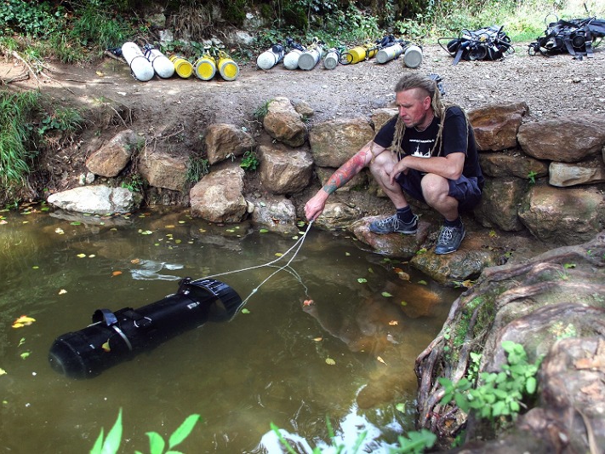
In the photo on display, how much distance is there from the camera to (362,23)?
9176 mm

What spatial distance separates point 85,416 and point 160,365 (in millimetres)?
497

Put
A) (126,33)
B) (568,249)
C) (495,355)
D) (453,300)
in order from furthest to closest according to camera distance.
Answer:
(126,33) → (453,300) → (568,249) → (495,355)

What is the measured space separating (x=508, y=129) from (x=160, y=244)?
10.9 feet

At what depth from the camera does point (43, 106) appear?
18.5ft

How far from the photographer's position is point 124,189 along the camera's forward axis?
5364 millimetres

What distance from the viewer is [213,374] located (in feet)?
9.36

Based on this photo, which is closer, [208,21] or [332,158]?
[332,158]

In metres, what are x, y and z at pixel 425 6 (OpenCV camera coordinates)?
(2.60, -4.67, 10.27)

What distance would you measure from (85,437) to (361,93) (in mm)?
5044

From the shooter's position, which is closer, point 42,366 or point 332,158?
point 42,366

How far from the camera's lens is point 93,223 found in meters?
5.03

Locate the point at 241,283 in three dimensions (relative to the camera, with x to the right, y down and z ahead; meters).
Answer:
(-0.49, 0.45, 3.86)

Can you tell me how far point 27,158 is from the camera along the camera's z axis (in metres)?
5.41

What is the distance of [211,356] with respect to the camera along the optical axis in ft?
9.82

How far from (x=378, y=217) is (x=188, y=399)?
273 cm

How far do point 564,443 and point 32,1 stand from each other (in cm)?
854

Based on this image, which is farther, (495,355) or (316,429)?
(316,429)

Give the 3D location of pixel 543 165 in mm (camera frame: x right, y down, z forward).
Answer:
(2078, -529, 4192)

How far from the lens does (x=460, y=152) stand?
366 cm

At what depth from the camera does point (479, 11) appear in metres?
10.9

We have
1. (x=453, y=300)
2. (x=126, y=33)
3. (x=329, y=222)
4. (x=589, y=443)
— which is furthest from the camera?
(x=126, y=33)

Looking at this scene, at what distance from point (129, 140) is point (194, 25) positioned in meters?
3.13
